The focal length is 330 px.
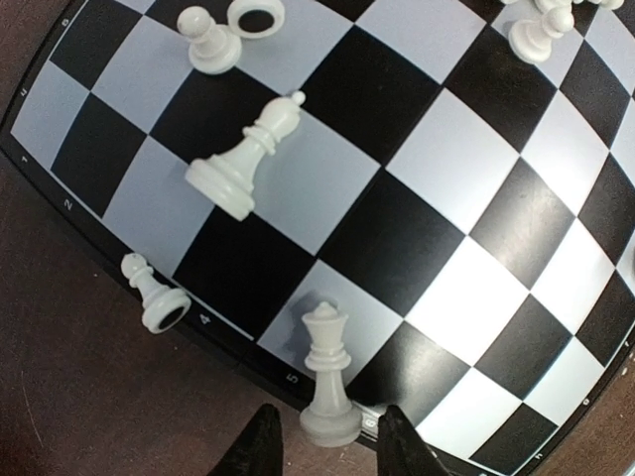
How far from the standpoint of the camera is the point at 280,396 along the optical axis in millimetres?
102

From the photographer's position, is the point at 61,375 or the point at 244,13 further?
the point at 61,375

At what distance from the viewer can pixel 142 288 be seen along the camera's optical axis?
8.7 cm

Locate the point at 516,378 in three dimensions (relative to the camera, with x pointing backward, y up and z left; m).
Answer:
(-0.101, -0.047, -0.069)

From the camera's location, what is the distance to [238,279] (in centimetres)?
9.5

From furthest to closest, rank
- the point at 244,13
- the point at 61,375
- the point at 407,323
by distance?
the point at 61,375, the point at 407,323, the point at 244,13

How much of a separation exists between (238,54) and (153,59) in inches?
1.18

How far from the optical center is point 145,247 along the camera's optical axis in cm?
9.3

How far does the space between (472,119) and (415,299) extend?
2.25 inches

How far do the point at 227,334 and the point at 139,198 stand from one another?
50 mm

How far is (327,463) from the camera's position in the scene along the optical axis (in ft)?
0.406

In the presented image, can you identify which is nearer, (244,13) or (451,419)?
(244,13)

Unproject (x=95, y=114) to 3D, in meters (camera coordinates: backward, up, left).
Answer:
(-0.087, 0.044, 0.077)

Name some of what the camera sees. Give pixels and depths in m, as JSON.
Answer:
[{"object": "bishop", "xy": [247, 164], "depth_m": 0.079}, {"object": "pawn", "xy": [154, 297], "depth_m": 0.085}]

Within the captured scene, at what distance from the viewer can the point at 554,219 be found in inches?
3.67

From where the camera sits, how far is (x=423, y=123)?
89 millimetres

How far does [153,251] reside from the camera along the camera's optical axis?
94 millimetres

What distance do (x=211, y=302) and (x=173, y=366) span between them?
0.146ft
